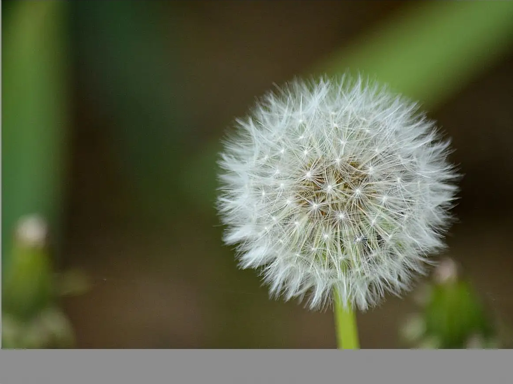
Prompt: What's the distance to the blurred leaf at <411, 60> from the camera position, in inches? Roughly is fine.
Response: 6

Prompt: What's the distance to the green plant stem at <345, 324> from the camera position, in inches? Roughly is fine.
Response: 5

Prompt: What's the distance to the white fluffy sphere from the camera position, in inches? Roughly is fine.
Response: 5

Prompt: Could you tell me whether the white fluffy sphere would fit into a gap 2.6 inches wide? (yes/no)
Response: yes

